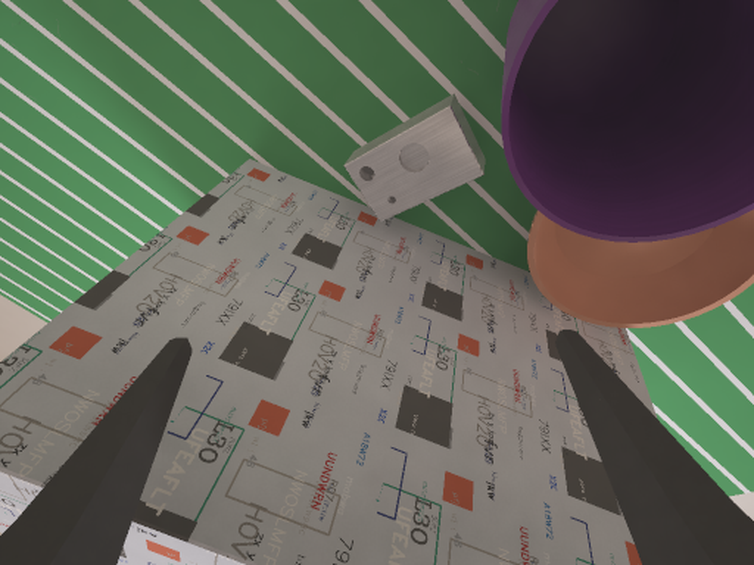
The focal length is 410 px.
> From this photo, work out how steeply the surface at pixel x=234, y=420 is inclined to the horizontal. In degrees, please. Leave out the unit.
90
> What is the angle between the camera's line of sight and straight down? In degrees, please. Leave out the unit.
40
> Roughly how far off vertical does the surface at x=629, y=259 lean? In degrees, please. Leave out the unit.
90
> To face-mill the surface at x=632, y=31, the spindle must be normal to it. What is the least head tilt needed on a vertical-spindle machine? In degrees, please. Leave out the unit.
0
